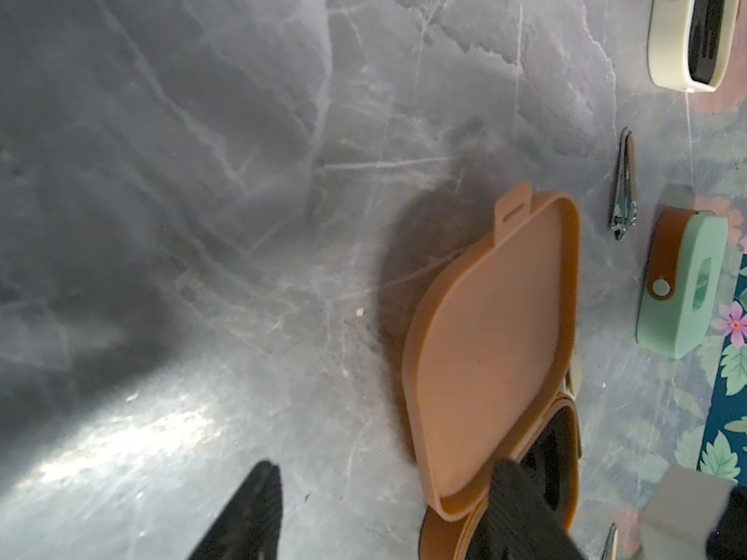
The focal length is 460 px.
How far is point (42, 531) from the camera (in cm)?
9.6
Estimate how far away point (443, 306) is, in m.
0.148
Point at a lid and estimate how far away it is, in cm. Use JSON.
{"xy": [490, 336], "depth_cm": 18.0}
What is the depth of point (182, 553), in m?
0.119
